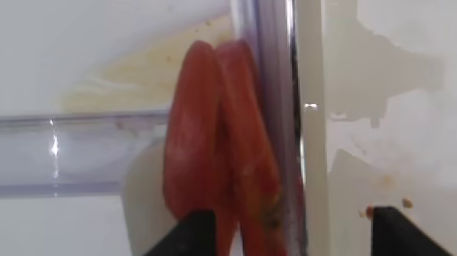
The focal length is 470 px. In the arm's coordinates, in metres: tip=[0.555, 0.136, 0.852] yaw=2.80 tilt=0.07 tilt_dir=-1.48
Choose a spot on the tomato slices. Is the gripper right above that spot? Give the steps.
Tomato slices: at (233, 215)
Going straight down, the gripper lands at: (297, 150)
Error right in the image: about -0.021 m
Error up in the image: about -0.007 m
Image right, in the arm's axes = (cos(yaw), sin(yaw)) = (cos(2.80), sin(2.80)) = (-0.942, 0.335)
Image up, in the arm's axes = (-sin(yaw), cos(yaw)) = (-0.335, -0.942)
Move = error right * image right + error up * image up = -0.021 * (-0.942, 0.335) + (-0.007) * (-0.335, -0.942) = (0.022, 0.000) m
Target = tip + move = (0.555, 0.136) + (0.022, 0.000) = (0.577, 0.136) m
Distance to move = sqrt(0.022^2 + 0.000^2) = 0.022 m
Lined up (within 0.02 m)? 0.022 >= 0.02, so no
